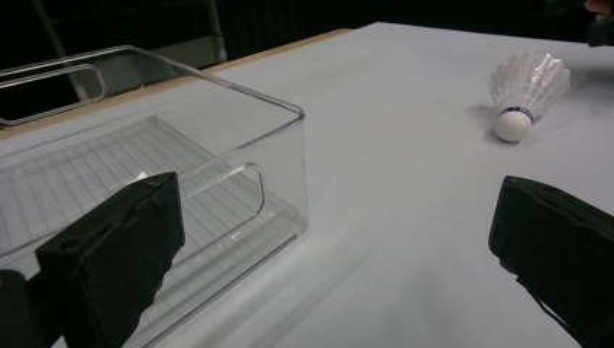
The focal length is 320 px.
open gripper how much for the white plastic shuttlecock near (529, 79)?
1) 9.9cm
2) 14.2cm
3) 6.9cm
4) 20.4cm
3)
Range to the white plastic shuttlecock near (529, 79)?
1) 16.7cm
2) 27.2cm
2)
